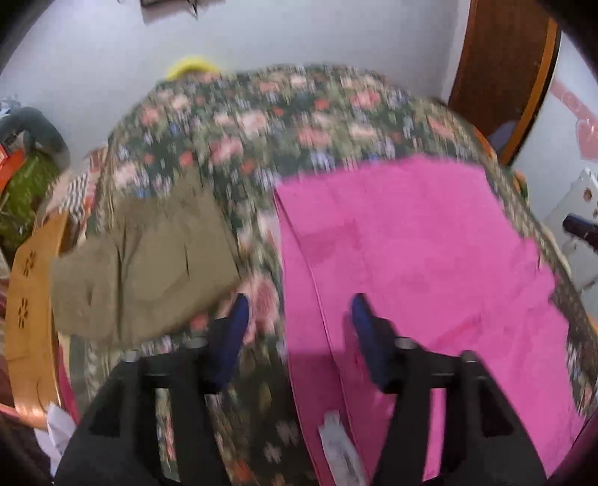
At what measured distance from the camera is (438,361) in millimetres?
67

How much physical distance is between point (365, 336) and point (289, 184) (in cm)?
15.1

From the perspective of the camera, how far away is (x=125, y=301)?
226 mm

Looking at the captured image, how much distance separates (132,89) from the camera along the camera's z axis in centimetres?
76.3

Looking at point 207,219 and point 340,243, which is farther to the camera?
point 207,219

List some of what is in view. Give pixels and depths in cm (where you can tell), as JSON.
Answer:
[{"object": "orange wooden board", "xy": [26, 299]}, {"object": "floral bedspread", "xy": [284, 112], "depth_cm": 37.5}, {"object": "white label", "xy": [338, 445]}]

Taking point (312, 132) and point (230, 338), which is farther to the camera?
point (312, 132)

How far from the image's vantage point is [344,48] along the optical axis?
1.06 meters

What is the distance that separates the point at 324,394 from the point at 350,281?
0.261 feet

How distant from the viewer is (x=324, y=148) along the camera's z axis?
246 millimetres

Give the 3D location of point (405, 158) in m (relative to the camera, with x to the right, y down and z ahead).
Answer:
(0.125, -0.097, 0.239)

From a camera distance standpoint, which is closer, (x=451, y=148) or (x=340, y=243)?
(x=340, y=243)

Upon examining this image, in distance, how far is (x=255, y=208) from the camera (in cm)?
22.1

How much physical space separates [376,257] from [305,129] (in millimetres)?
210

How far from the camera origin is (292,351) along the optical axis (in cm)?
13.6

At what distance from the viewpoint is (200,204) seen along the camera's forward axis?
249 millimetres

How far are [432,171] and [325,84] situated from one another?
31.0 cm

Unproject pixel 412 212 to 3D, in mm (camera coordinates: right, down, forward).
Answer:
(106, -27, 198)
